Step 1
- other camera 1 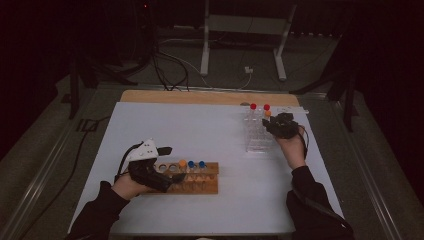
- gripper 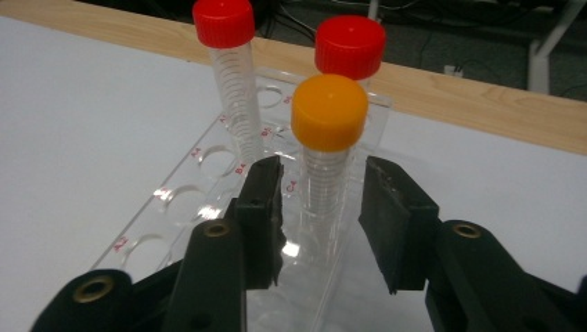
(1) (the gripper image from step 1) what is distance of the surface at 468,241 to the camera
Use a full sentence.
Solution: The surface at 468,241 lies at roughly 2.6 in from the camera.
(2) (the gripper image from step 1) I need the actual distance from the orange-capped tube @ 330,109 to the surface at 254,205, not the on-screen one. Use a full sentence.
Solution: A straight line from the orange-capped tube @ 330,109 to the surface at 254,205 would be 1.2 in long.
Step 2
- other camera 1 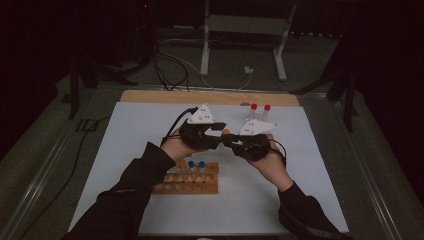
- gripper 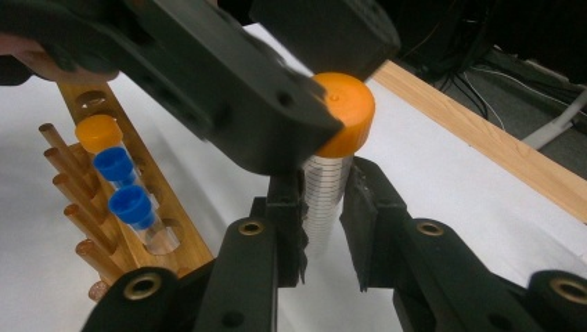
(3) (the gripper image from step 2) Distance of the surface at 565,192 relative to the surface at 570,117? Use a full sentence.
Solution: A straight line from the surface at 570,117 to the surface at 565,192 would be 53.8 in long.
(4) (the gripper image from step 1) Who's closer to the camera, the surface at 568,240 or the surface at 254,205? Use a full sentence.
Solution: Between the surface at 254,205 and the surface at 568,240, the nearer to the camera turns out to be the surface at 254,205.
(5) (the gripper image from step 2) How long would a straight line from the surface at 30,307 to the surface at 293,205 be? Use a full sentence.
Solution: The distance of the surface at 30,307 from the surface at 293,205 is about 10.0 in.
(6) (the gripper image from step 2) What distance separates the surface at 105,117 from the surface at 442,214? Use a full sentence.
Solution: The estimated distance from the surface at 442,214 to the surface at 105,117 is 11.4 in.
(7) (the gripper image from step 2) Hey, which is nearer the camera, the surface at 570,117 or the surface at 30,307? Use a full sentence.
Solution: Weighing the surface at 570,117 against the surface at 30,307 for camera distance, the nearer is the surface at 30,307.
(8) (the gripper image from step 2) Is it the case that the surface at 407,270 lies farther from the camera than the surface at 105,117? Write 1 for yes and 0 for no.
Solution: 0
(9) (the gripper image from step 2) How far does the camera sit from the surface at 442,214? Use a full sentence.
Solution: The range from the camera to the surface at 442,214 is 11.5 in.
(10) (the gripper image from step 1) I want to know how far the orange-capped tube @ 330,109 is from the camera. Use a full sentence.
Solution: Measured from the camera, the orange-capped tube @ 330,109 is 3.1 in away.
